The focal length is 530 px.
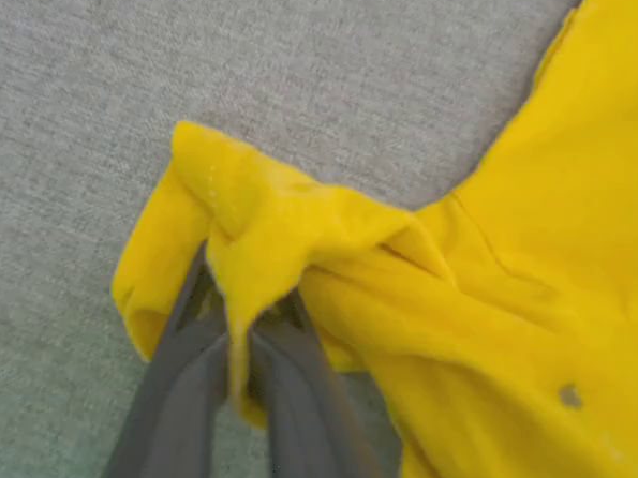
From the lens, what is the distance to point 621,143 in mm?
145

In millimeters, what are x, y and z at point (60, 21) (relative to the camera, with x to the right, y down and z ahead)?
(-60, -51, 112)

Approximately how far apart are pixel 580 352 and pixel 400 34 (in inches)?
3.33

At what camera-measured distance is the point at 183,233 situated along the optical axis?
102mm

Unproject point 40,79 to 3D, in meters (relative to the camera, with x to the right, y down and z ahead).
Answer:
(-0.062, -0.036, 0.108)

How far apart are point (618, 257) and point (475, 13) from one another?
7.1 centimetres

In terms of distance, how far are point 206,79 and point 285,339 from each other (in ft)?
0.23

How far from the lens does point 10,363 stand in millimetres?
95

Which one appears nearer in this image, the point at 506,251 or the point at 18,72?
the point at 18,72

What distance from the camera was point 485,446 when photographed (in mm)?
107

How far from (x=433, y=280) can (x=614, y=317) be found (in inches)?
1.92

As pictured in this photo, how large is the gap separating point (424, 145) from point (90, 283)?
0.08 metres

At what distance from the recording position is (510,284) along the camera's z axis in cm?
12.2

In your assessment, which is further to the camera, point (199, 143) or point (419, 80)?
point (419, 80)

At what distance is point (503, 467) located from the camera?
0.352ft

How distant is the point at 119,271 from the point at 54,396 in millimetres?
28

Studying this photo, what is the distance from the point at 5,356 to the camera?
9.5 cm

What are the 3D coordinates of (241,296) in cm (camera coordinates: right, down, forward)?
(-1.2, 0.9, 8.1)

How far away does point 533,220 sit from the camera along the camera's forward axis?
5.13 inches

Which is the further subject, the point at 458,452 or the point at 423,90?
the point at 423,90

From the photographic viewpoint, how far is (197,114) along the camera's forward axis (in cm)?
11.7
